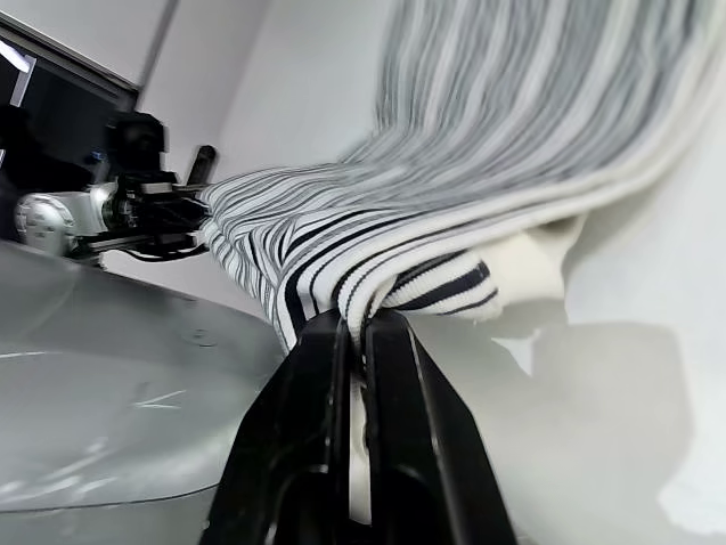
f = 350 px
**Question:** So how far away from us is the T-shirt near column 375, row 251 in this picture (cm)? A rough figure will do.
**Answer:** 9

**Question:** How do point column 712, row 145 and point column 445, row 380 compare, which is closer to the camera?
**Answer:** point column 445, row 380

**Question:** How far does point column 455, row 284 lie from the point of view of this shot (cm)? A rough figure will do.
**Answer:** 10

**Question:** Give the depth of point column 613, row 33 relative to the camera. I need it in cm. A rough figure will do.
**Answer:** 15

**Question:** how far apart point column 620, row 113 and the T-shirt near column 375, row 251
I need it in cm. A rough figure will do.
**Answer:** 12

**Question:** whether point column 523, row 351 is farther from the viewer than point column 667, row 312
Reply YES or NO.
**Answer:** YES

